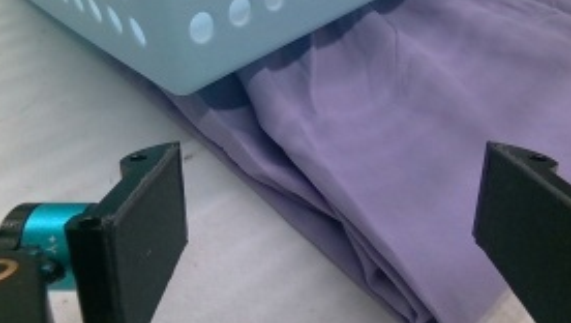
- measured depth of the spot at pixel [325, 197]: 145 mm
- more remote of the spot at pixel [118, 87] and the spot at pixel [191, 232]: the spot at pixel [118, 87]
- the spot at pixel [439, 228] distance from viewpoint: 157 mm
- 3D dist the spot at pixel [325, 197] to the spot at pixel [274, 11]: 68 mm
